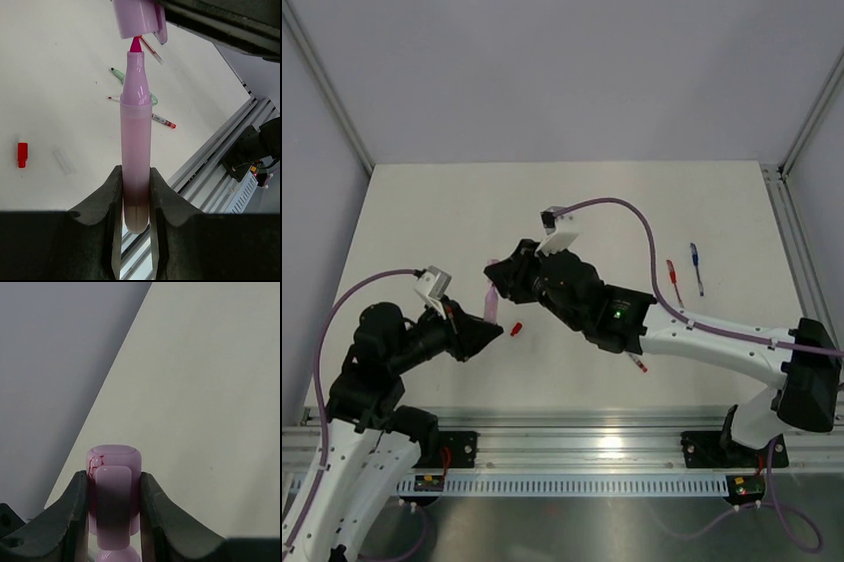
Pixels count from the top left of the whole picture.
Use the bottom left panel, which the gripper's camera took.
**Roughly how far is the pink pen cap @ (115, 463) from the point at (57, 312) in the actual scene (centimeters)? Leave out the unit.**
54.7

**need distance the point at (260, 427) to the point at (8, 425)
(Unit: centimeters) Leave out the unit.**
43.2

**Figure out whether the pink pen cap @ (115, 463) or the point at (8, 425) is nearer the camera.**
pink pen cap @ (115, 463)

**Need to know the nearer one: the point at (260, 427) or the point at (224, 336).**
point at (260, 427)

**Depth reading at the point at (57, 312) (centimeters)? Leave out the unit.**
61.1

